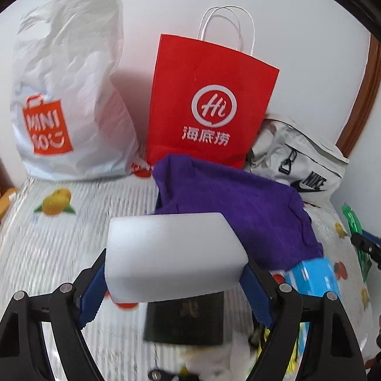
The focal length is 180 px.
### Is the distance from the camera to the red paper bag at column 207, row 103 greater than the distance to the white plastic bag at column 61, row 117? (Y/N)
Y

### Estimate the distance that separates the point at column 133, row 275 and the white plastic bag at column 61, row 117. (Unit: millimetres)
230 millimetres

### Of the white foam block at column 175, row 258 and the bed at column 61, row 249, which has the smaller depth?
The white foam block

### Out of the point at column 199, row 156 and the point at column 277, row 294, which is closer in?
The point at column 277, row 294

### Estimate the distance that separates the point at column 297, row 136 and the point at column 199, row 156. (Unit: millimetres)
238 millimetres

### camera-to-point at column 297, row 136 minus camera-to-point at column 207, row 252? (Unit: millimetres)
259 millimetres

### Is the point at column 73, row 283 further back in the scene than the point at column 167, row 64? (Y/N)
N

